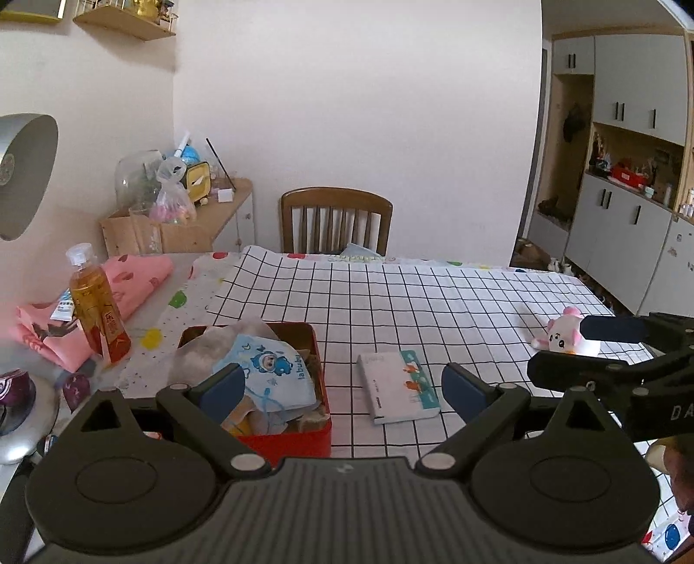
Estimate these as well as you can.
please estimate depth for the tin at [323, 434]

30.1 cm.

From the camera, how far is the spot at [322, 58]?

105.5 cm.

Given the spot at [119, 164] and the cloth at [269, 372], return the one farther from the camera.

The spot at [119, 164].

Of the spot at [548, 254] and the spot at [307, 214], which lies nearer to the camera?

The spot at [307, 214].

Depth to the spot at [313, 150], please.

125.6 cm.

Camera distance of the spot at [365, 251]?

129.8 cm.

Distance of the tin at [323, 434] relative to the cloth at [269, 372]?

9.2 cm.

